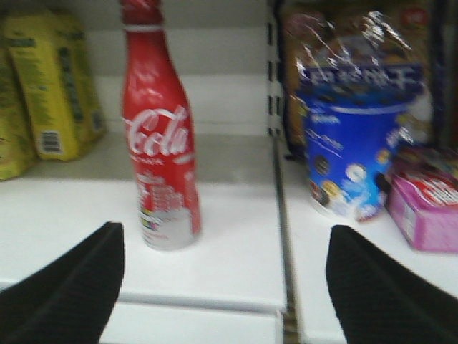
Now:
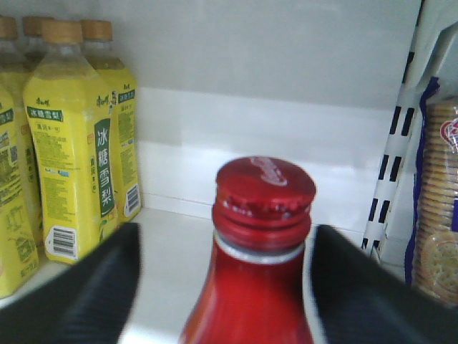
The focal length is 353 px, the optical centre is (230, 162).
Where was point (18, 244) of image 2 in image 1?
[20, 140]
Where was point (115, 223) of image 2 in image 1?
[85, 130]
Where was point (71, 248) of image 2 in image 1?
[58, 146]
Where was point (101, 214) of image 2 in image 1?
[74, 121]
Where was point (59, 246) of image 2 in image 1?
[48, 146]
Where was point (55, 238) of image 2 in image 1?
[44, 140]
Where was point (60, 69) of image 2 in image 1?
[29, 13]
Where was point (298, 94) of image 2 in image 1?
[203, 21]
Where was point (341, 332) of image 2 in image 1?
on the gripper
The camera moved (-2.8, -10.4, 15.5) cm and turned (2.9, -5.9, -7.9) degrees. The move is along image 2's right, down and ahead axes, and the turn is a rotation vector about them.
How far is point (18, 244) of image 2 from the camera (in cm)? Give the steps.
Same point in image 1: (20, 140)
Lens distortion: small
Without the rotation = (20, 140) rotated by (-2.9, 5.9, 7.9) degrees = (71, 134)
Parallax in y = 134 - 244 = -110 px
Pixels from centre = 134 - 162 = -28 px
Depth = (focal length × move down - pixels from centre × move ahead) / parallax = (353 × (-10.4) - (-28) × 15.5) / (-110) = (-3671.2 - (-434)) / (-110) = -3237.2 / (-110) = 29.4 cm
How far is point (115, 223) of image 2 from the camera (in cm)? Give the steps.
Same point in image 1: (85, 130)
Lens distortion: small
Without the rotation = (85, 130) rotated by (-2.9, 5.9, 7.9) degrees = (131, 132)
Parallax in y = 132 - 223 = -91 px
Pixels from centre = 132 - 162 = -30 px
Depth = (focal length × move down - pixels from centre × move ahead) / parallax = (353 × (-10.4) - (-30) × 15.5) / (-91) = (-3671.2 - (-465)) / (-91) = -3206.2 / (-91) = 35.2 cm
